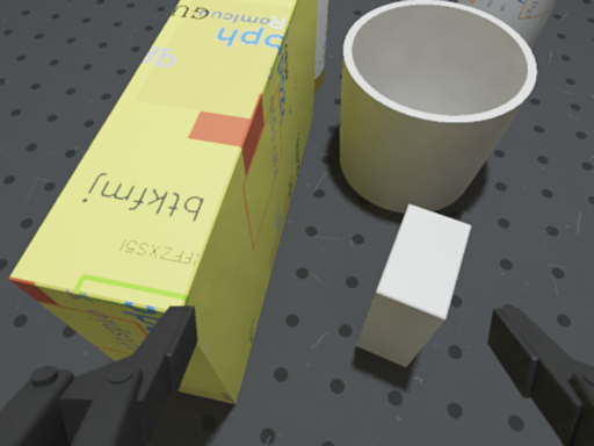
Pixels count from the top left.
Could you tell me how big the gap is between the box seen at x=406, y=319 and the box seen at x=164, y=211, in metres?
0.065

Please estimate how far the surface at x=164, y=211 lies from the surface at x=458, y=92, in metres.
0.278

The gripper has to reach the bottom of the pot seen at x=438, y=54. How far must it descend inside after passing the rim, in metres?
0.099

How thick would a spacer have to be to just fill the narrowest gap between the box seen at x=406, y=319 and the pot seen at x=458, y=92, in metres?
0.049

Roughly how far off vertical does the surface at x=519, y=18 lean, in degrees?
0

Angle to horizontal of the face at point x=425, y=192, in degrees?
86

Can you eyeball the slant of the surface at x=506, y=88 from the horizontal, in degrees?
87

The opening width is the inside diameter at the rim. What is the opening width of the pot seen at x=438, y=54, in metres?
0.110

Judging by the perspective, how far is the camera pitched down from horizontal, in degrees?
58

